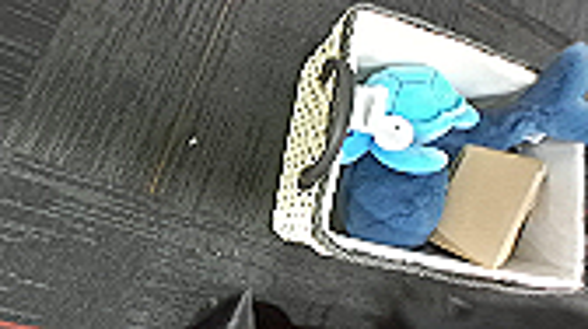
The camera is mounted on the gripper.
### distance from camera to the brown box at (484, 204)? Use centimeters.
38.0 centimeters from the camera.

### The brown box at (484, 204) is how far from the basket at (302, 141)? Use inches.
Roughly 9.4 inches.

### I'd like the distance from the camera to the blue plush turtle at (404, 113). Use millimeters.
About 399 millimeters from the camera.

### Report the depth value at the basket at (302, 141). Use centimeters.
It's about 43.0 centimeters away.

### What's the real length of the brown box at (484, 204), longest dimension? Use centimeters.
About 13.5 centimeters.

